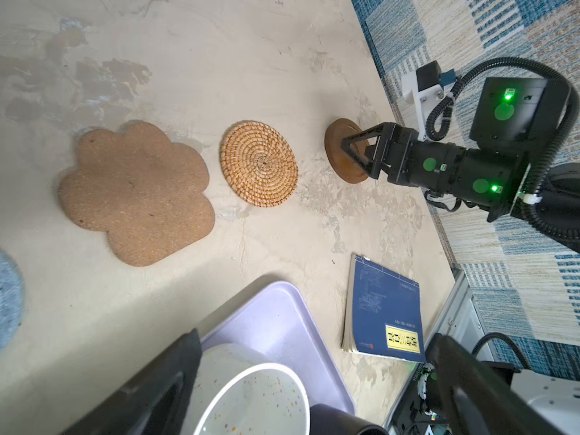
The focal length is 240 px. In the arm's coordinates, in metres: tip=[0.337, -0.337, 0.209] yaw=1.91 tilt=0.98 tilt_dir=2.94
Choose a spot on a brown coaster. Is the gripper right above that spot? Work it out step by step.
Brown coaster: at (131, 194)
Where the gripper would land: (193, 320)
Error right in the image ≈ -0.070 m
Error up in the image ≈ 0.103 m
Image right, in the arm's axes = (cos(yaw), sin(yaw)) = (cos(1.91), sin(1.91)) = (-0.333, 0.943)
Image up, in the arm's axes = (-sin(yaw), cos(yaw)) = (-0.943, -0.333)
Move = error right × image right + error up × image up = -0.070 × (-0.333, 0.943) + 0.103 × (-0.943, -0.333) = (-0.074, -0.100) m
New position = tip + move = (0.337, -0.337) + (-0.074, -0.100) = (0.263, -0.437) m
Length of the move = √((-0.074)² + (-0.100)²) = 0.124 m
Lined up (within 0.02 m)? 0.124 ≥ 0.02, so no
